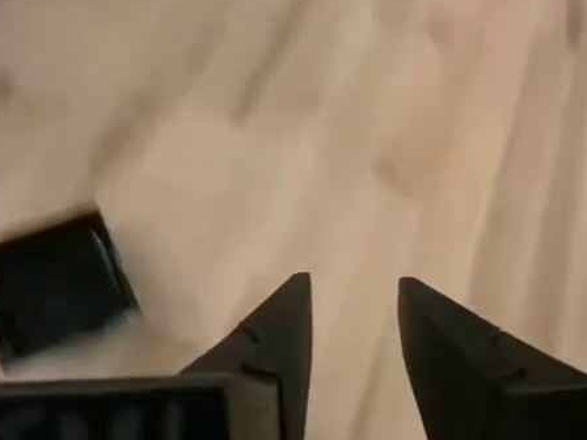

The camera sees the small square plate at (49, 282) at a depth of 24 centimeters.
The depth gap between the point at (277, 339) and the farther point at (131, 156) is 21 centimeters.
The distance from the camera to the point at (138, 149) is 28 centimeters.
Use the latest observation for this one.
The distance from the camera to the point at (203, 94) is 30 centimeters.
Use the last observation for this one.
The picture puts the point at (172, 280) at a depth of 26 centimeters.
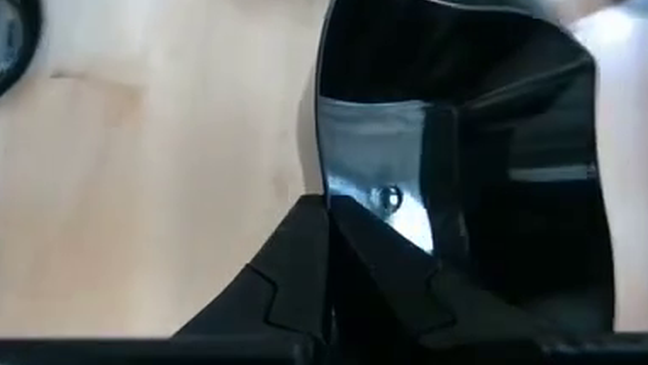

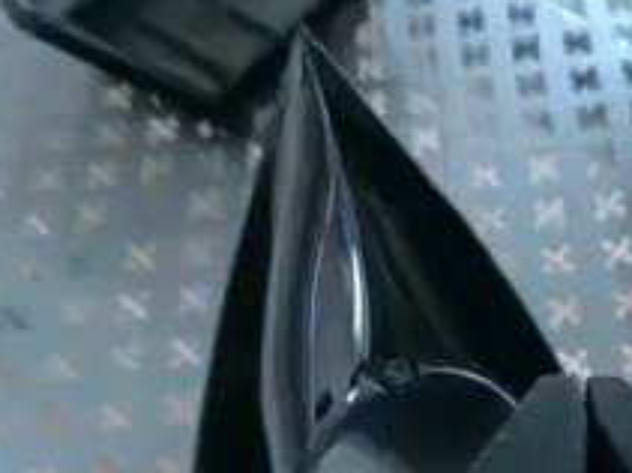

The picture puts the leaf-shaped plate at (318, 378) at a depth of 14 centimeters.
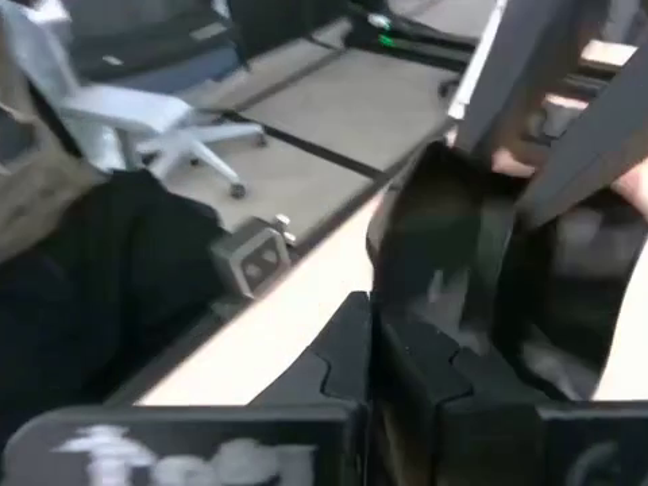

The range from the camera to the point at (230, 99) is 259 centimeters.
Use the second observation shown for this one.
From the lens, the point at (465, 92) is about 17 centimeters away.
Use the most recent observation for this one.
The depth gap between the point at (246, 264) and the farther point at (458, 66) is 27 centimeters.
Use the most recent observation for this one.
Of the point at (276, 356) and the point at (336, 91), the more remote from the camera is the point at (336, 91).
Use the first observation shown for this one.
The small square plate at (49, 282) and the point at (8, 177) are 7 centimeters apart.
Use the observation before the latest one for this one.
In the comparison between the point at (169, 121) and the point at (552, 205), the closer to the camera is the point at (552, 205).
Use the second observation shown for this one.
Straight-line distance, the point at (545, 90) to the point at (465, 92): 2 centimeters.
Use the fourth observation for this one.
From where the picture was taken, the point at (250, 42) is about 292 centimeters away.
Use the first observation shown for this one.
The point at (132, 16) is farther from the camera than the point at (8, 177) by 5 centimeters.
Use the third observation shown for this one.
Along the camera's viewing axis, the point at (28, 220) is 21 centimeters out.
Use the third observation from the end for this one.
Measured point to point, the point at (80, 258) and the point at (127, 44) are 8 centimeters apart.
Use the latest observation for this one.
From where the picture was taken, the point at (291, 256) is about 38 centimeters away.
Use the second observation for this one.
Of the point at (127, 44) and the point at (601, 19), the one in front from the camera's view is the point at (127, 44).
